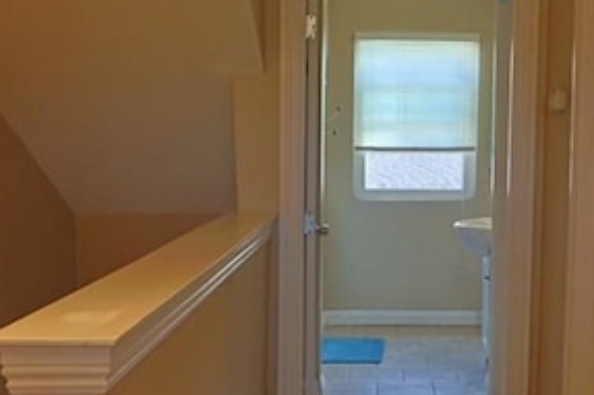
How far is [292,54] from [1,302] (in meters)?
1.35

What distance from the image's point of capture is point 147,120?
336 centimetres

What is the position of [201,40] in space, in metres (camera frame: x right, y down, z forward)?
(-0.30, -0.50, 3.06)

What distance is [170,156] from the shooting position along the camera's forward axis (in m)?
3.54

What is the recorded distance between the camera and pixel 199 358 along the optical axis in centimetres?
206

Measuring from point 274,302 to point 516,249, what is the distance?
2.88 ft

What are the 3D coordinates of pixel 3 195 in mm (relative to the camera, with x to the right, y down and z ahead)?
(-1010, -4, 3422)

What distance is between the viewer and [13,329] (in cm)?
137

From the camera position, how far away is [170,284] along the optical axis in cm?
179

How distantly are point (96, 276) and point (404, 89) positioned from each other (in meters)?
2.75

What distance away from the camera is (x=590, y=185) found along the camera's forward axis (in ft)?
8.67

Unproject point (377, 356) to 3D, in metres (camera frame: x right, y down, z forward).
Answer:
(0.46, 0.91, 5.34)

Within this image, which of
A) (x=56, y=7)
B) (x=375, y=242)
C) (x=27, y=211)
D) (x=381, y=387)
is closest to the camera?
(x=56, y=7)

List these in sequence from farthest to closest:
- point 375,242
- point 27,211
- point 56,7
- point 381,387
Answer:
point 375,242 > point 381,387 > point 27,211 > point 56,7

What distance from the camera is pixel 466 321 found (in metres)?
6.17

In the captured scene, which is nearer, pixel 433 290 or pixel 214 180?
pixel 214 180

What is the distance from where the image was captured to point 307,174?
3351 millimetres

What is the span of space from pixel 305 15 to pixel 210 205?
0.91 meters

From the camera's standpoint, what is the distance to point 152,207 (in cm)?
384

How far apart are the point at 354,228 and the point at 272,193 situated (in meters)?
2.92

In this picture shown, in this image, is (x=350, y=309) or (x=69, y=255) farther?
(x=350, y=309)

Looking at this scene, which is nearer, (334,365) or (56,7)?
(56,7)

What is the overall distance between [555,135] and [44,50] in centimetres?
165
